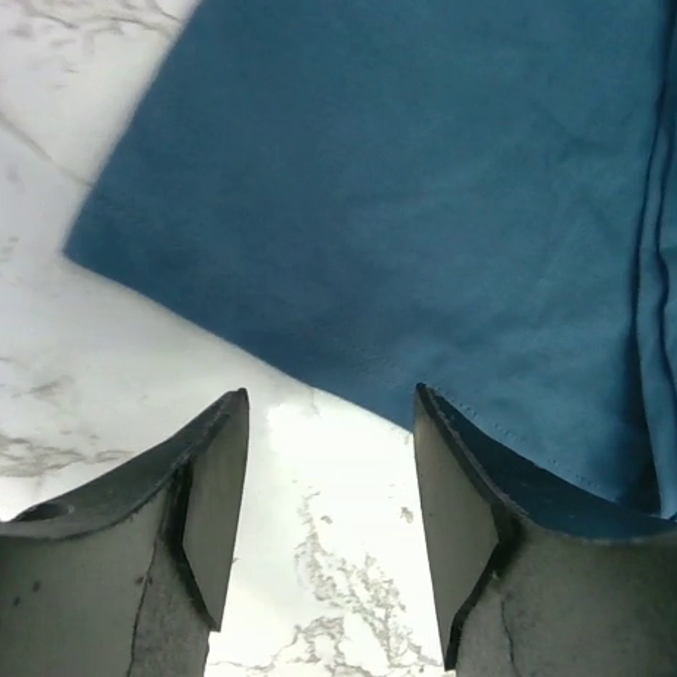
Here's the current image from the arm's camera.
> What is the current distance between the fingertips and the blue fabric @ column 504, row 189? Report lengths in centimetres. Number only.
8.0
